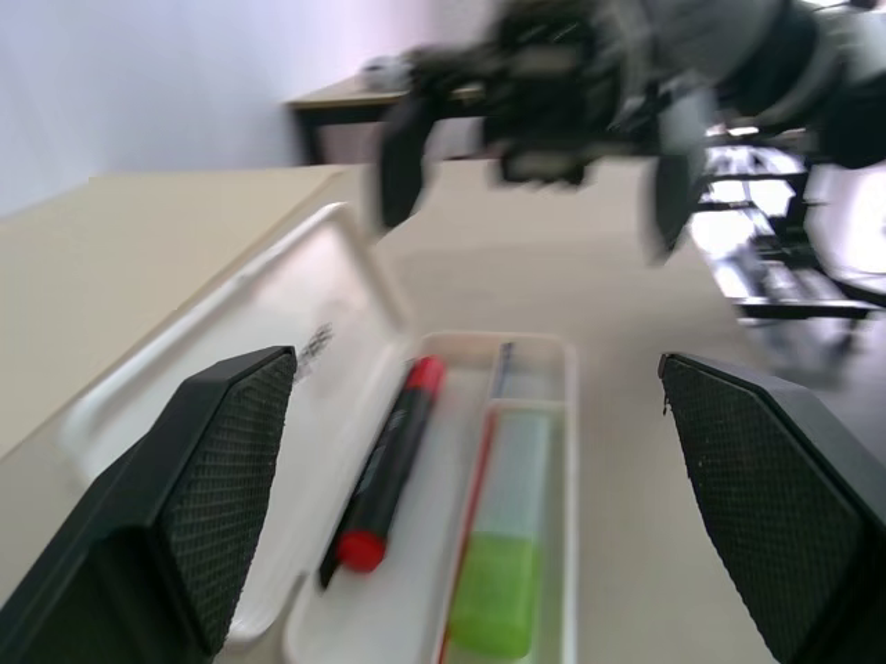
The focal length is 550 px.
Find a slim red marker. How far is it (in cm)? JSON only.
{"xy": [385, 466], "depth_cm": 25.8}
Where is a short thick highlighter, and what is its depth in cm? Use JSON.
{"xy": [508, 548], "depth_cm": 21.8}
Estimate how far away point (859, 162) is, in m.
0.318
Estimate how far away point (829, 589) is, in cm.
6.0
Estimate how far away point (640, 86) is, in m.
0.209
